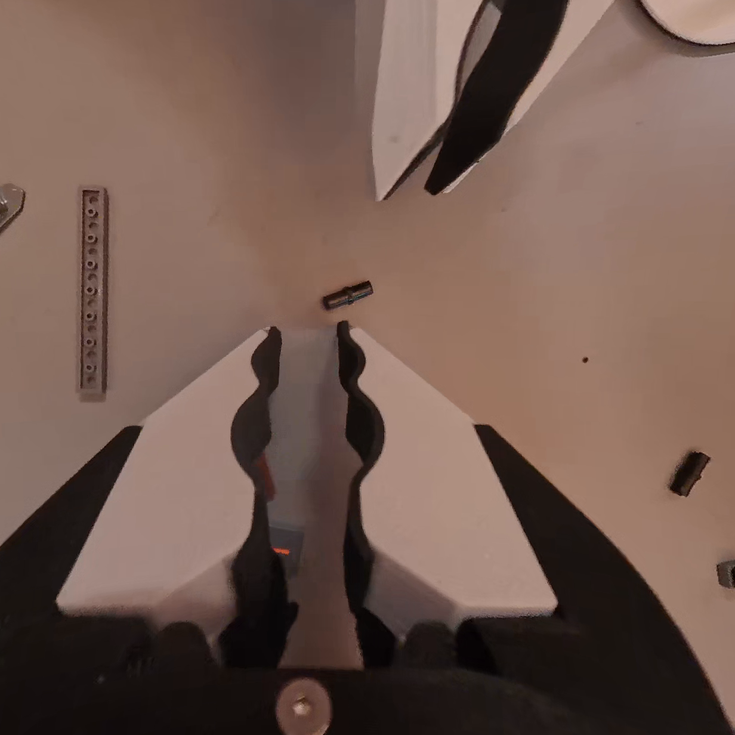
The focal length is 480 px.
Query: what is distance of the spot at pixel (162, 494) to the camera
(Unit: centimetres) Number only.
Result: 7.5
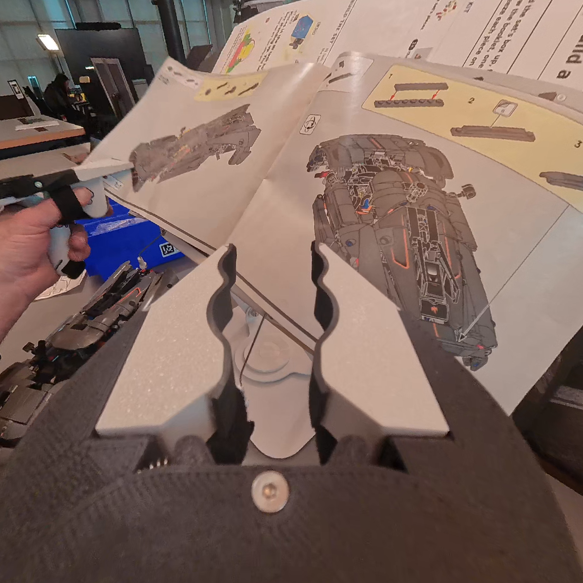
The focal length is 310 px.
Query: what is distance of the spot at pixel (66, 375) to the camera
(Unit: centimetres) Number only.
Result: 35.1
